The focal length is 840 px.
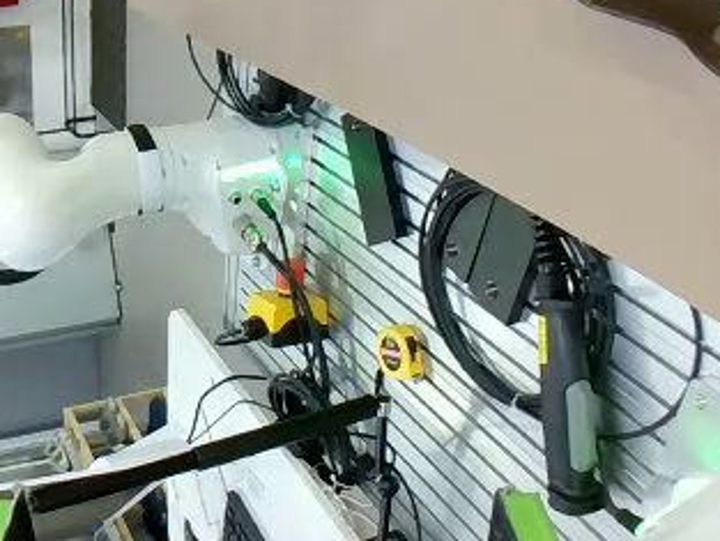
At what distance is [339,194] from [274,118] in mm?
140

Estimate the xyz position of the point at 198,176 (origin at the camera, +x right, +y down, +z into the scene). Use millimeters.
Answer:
(-200, -118, 1024)

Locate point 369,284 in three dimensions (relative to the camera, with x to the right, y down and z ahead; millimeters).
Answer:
(11, 16, 958)

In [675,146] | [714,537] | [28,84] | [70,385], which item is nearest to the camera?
[675,146]

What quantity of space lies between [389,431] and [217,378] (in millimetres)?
368

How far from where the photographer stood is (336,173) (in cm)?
97.6

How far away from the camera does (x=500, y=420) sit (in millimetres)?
785

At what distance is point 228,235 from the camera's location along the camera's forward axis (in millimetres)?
1086

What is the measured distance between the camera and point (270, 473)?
1129mm

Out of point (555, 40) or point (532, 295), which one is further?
point (532, 295)

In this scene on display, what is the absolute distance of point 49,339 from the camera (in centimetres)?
469.6

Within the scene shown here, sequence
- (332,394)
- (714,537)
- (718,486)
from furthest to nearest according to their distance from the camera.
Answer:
(332,394), (718,486), (714,537)

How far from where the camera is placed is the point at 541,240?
681 mm

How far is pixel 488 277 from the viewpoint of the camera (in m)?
0.757

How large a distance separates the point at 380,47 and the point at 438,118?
86 millimetres

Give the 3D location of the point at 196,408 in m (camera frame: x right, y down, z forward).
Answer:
(-0.254, 0.217, 1.278)

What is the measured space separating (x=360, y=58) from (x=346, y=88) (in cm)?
3.3

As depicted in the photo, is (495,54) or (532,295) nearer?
(495,54)

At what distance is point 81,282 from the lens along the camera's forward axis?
15.406 ft

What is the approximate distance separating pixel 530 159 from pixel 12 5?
400.7cm

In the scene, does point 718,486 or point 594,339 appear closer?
point 718,486

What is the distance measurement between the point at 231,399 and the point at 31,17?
3.493 m

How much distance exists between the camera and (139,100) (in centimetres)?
413.1
